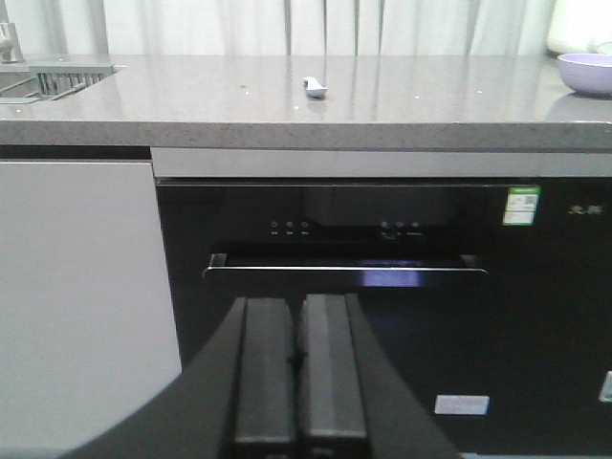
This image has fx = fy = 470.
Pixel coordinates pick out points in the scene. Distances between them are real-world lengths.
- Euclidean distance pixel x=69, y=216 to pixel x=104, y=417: 0.46 m.
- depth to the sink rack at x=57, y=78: 1.13 m.
